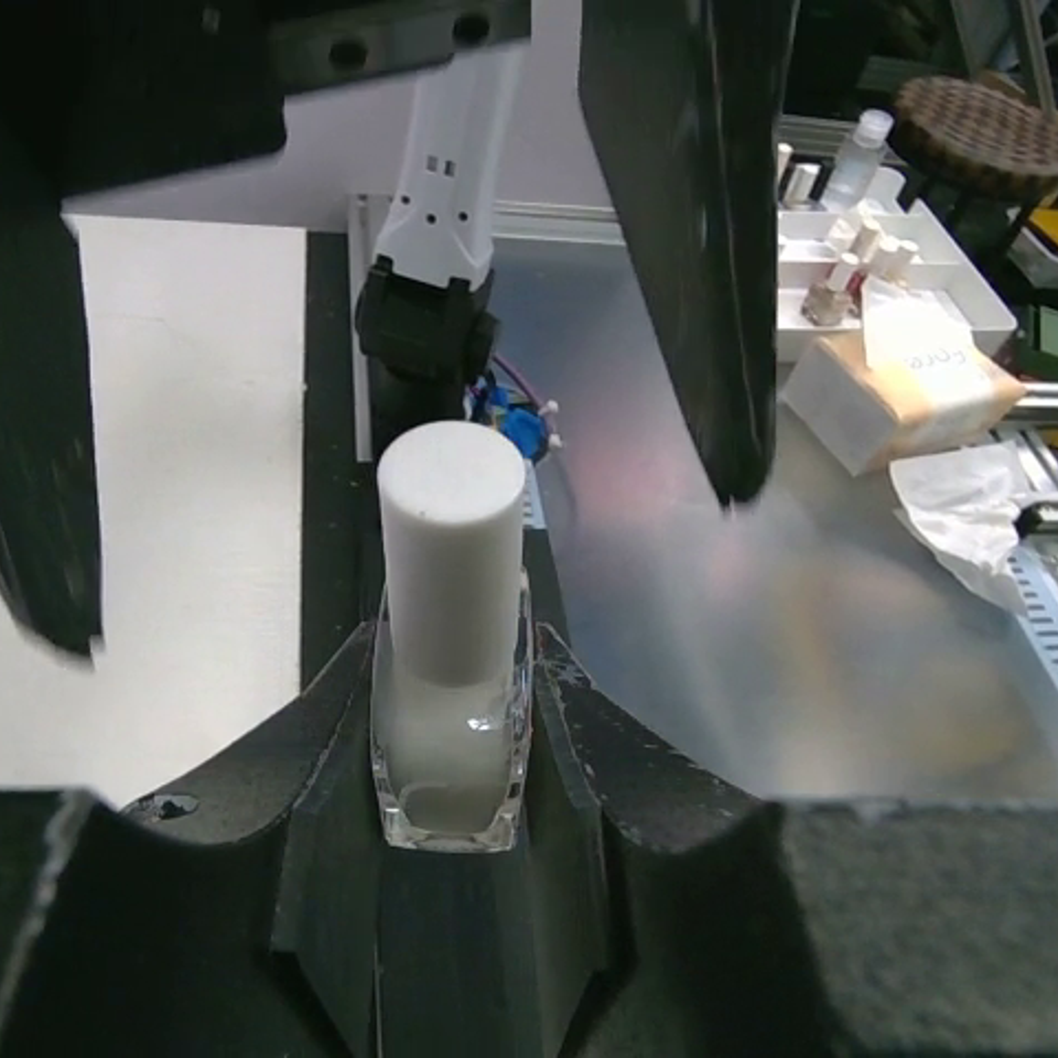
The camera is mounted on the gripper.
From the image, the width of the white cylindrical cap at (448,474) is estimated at 16 millimeters.
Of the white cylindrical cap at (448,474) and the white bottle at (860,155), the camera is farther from the white bottle.
